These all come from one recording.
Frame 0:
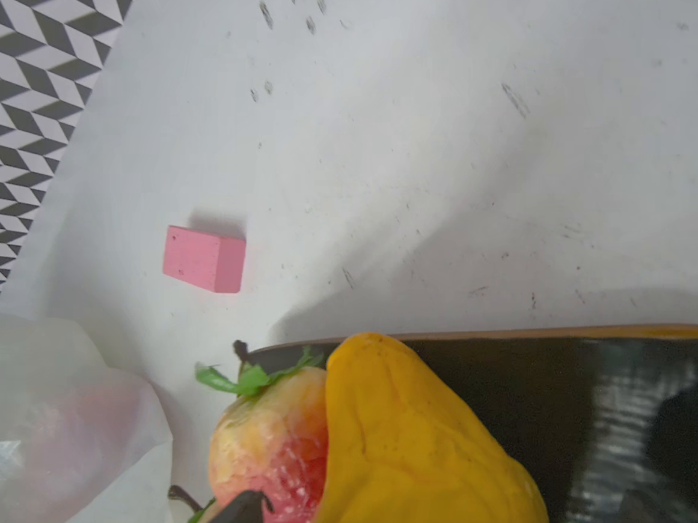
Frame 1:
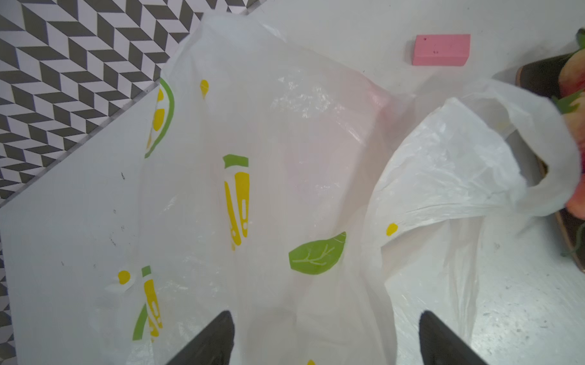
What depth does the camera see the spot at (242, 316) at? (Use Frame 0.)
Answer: Close to 23.4 cm.
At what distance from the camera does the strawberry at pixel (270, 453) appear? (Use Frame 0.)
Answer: Roughly 12.0 cm from the viewpoint.
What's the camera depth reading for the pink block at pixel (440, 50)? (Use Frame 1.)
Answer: Close to 25.4 cm.
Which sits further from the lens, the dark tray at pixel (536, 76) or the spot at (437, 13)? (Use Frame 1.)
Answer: I think the spot at (437, 13).
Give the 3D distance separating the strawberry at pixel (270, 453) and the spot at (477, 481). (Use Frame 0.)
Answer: I get 6.1 cm.
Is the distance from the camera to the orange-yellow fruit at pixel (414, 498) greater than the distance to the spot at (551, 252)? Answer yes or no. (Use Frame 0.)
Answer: no
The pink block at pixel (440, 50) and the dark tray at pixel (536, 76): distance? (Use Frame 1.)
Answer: Roughly 10.2 cm in a straight line.
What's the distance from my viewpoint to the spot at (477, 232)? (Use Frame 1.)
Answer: Somewhere near 20.3 cm.
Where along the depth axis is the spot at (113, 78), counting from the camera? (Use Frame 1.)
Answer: 39.5 cm, roughly.
